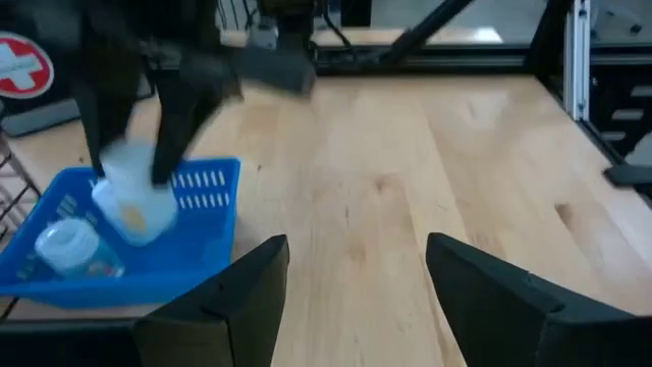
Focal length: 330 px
> How far does the white bottle at (137,204) lie from the point of view of this shot?
[A] 7.9 inches
[B] 4.8 inches
A
> The white bottle at (137,204) left of the gripper?
[A] Yes
[B] No
A
